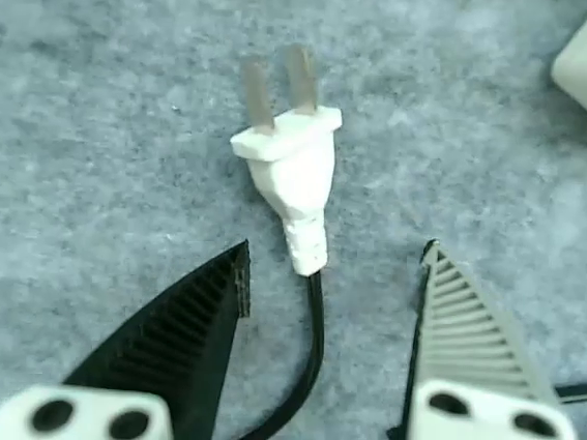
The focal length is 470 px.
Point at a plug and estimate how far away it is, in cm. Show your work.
Location: (290, 165)
Opposite edges: (235, 153), (334, 163)
Size in the image = sqrt((334 - 235)^2 + (163 - 153)^2) = 100 px
Real size ≈ 2.3 cm
Distance from the camera = focal length * real size / size in the image = 470 * 2.3 / 100 = 10.8 cm
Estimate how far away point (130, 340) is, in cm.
9.1
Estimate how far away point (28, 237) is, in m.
0.122
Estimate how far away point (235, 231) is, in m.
0.123
